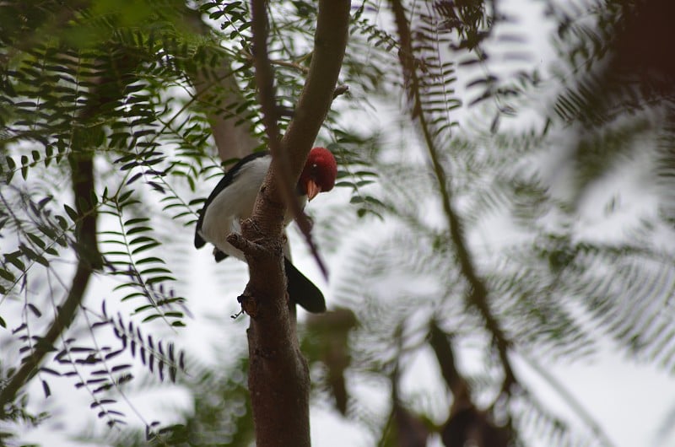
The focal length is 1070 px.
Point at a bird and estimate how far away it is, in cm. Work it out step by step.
Pixel: (241, 208)
Edges: (248, 156), (305, 309)
Size in pixels = √((305 - 248)² + (309 - 156)²) = 163 px
Real size ≈ 10.5 cm
Distance from the camera = focal length × real size / size in pixels = 1070 × 10.5 / 163 = 68.9 cm
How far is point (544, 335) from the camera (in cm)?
43.2
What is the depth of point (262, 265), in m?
0.525
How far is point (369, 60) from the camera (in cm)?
53.9
